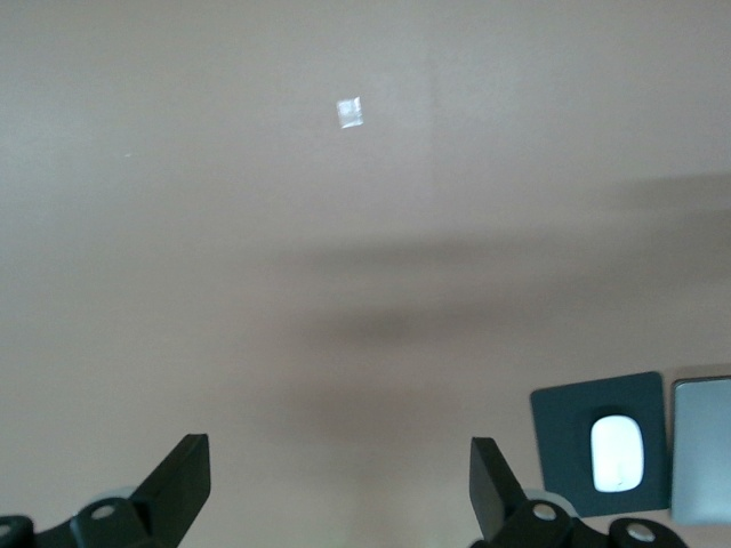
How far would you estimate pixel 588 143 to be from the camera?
0.49 metres

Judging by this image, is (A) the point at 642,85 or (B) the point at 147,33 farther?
(B) the point at 147,33

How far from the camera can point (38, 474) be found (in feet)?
2.25

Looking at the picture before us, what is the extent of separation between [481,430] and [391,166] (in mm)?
366

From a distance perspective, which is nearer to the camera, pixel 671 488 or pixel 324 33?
pixel 324 33

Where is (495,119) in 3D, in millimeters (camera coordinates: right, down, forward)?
(140, -178, 491)

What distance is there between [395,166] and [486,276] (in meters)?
0.17

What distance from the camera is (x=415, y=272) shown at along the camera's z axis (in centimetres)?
54.4

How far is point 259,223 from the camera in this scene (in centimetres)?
54.7

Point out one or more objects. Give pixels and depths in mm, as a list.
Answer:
- mouse (615, 452): 565 mm

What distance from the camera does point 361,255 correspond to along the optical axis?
54.5 centimetres

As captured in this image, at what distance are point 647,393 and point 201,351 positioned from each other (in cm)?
58.3

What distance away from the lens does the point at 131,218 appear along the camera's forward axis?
1.844 ft

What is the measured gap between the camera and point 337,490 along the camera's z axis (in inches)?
25.15

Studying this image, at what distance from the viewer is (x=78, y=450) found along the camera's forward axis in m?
0.67

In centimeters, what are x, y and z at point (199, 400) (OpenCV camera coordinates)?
(-23.9, 17.1, 62.2)

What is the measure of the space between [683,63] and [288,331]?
0.54 meters

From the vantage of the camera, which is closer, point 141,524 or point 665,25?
point 141,524
